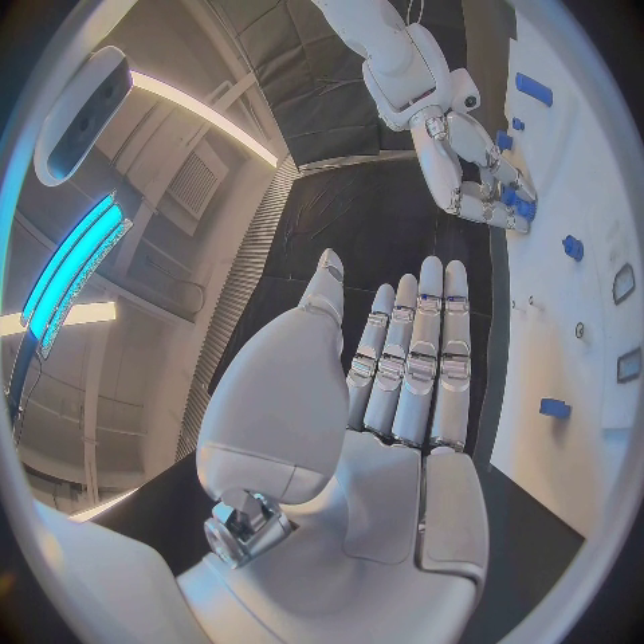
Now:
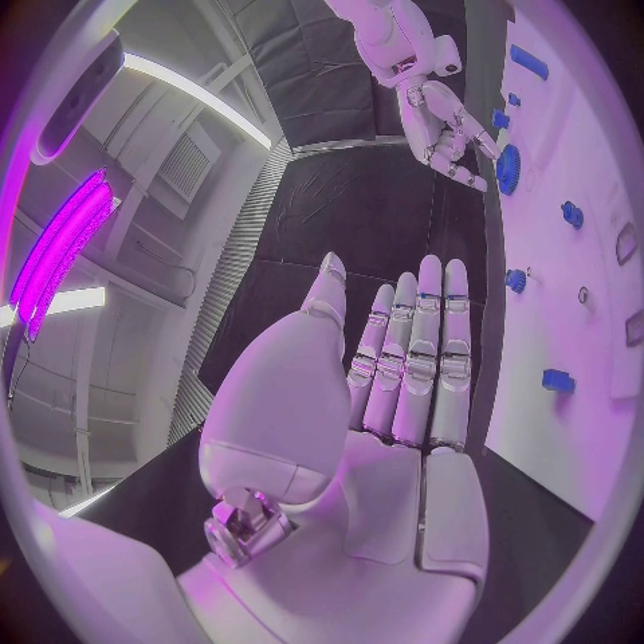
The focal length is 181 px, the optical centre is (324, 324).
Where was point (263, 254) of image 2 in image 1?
[271, 271]
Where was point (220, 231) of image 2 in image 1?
[229, 248]
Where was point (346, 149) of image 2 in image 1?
[352, 165]
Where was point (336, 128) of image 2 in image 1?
[340, 144]
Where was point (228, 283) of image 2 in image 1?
[237, 300]
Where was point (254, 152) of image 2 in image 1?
[260, 169]
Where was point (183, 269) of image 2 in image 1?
[192, 284]
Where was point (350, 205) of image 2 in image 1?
[356, 222]
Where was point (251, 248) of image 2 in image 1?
[259, 265]
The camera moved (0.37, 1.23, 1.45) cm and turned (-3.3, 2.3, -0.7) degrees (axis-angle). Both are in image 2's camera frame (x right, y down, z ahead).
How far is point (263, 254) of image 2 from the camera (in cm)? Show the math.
In image 1: (271, 271)
Lens distortion: too large to triangulate
Estimated depth ≈ 108.2 cm
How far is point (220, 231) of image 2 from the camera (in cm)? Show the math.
In image 1: (229, 248)
Lens distortion: too large to triangulate
Estimated depth ≈ 142.0 cm
